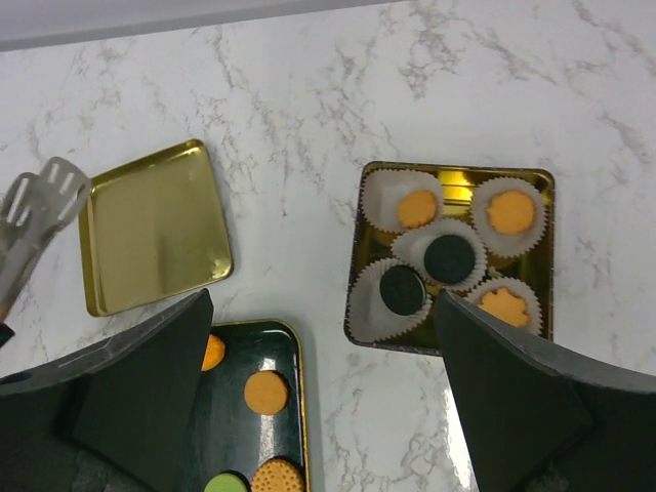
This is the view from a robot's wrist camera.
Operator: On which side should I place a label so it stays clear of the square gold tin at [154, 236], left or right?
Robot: right
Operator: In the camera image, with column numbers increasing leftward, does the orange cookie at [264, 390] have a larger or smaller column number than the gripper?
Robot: larger
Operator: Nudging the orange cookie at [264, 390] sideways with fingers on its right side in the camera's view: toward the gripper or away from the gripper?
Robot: away from the gripper
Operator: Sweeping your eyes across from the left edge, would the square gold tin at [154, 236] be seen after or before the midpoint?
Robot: before
